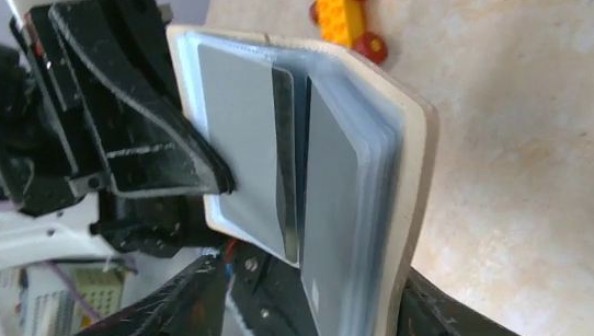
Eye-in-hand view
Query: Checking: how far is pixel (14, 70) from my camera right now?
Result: 291 mm
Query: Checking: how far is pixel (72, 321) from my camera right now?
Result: 871 mm
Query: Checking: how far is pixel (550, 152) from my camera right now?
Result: 266 mm
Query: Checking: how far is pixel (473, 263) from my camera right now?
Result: 299 mm
